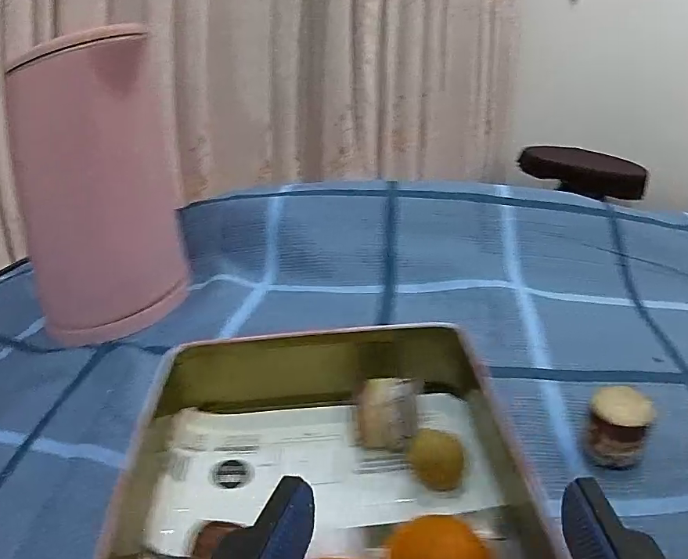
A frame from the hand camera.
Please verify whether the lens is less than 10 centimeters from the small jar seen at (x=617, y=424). nope
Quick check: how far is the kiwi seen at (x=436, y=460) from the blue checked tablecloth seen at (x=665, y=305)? 27.6 centimeters
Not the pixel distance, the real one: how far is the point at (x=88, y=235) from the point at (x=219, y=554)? 29.4 centimeters
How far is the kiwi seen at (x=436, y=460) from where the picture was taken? 18.7 centimeters
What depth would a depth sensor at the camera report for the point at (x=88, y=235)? 31.1 centimeters
